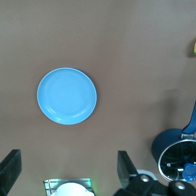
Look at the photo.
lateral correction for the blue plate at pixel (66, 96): left
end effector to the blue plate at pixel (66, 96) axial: 15.9 inches
